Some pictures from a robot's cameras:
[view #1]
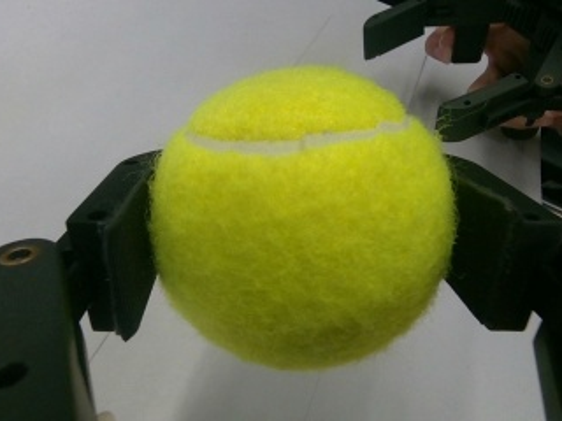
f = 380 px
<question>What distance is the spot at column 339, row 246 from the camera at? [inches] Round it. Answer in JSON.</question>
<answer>{"answer_in": 3}</answer>
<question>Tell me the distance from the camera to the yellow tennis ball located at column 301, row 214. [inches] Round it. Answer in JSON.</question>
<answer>{"answer_in": 3}</answer>
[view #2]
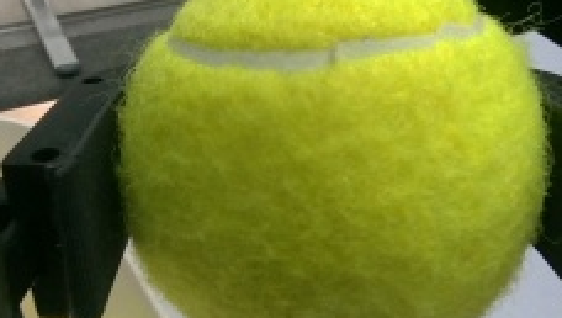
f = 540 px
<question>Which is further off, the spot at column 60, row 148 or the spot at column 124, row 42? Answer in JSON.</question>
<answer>{"answer": "spot at column 124, row 42"}</answer>
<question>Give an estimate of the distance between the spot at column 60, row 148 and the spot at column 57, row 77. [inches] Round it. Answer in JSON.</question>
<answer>{"answer_in": 64}</answer>
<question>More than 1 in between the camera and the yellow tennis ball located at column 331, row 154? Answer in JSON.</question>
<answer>{"answer": true}</answer>
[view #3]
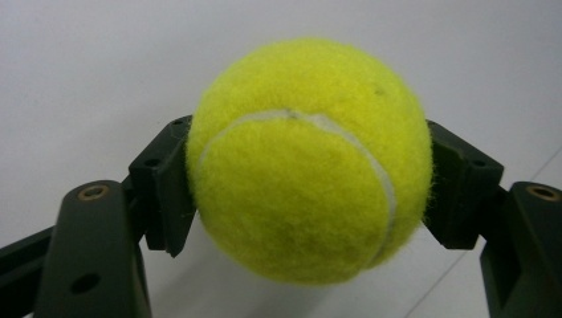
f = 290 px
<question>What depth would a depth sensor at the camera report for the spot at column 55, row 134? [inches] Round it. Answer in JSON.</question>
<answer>{"answer_in": 5}</answer>
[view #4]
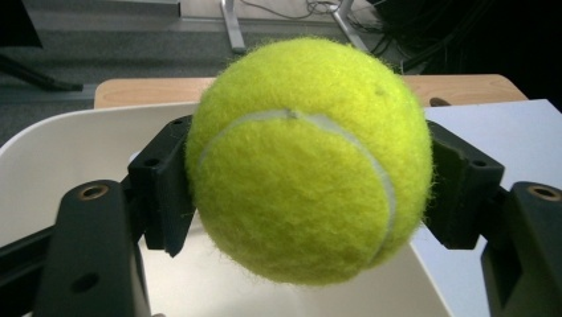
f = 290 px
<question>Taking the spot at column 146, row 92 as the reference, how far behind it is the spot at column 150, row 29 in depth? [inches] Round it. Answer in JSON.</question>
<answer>{"answer_in": 43}</answer>
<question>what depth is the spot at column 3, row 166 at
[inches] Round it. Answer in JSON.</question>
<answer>{"answer_in": 5}</answer>
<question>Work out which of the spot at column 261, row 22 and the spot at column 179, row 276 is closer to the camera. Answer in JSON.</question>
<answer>{"answer": "spot at column 179, row 276"}</answer>
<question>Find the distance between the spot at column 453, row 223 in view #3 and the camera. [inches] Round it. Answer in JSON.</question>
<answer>{"answer_in": 3}</answer>
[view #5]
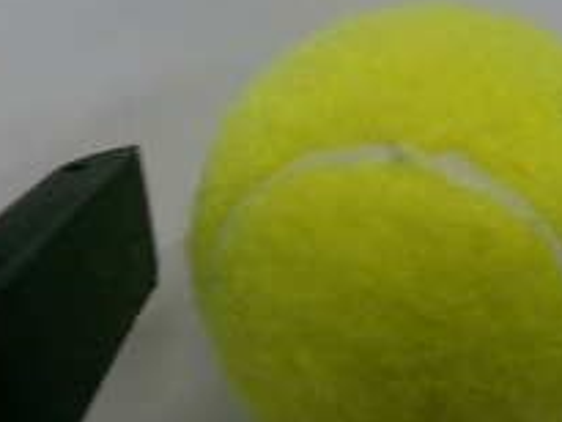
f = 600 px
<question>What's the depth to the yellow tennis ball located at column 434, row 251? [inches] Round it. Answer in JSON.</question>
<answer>{"answer_in": 2}</answer>
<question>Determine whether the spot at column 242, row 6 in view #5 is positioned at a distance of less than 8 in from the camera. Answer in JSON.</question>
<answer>{"answer": true}</answer>
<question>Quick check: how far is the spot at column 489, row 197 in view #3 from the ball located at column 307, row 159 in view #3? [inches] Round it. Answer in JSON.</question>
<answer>{"answer_in": 2}</answer>
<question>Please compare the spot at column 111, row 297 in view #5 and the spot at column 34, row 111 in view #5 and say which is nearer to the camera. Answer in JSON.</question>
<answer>{"answer": "spot at column 111, row 297 in view #5"}</answer>
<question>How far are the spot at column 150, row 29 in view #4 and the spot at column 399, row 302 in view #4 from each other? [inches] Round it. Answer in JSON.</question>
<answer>{"answer_in": 67}</answer>
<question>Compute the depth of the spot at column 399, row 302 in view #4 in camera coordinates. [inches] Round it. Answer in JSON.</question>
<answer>{"answer_in": 6}</answer>
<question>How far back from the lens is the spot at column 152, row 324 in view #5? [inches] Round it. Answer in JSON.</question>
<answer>{"answer_in": 4}</answer>
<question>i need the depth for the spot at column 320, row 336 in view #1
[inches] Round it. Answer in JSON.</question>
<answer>{"answer_in": 3}</answer>
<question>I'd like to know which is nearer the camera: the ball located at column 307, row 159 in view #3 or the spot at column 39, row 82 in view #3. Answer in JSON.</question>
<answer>{"answer": "ball located at column 307, row 159 in view #3"}</answer>
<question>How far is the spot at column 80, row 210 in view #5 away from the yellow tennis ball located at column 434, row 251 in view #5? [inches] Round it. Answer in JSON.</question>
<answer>{"answer_in": 2}</answer>
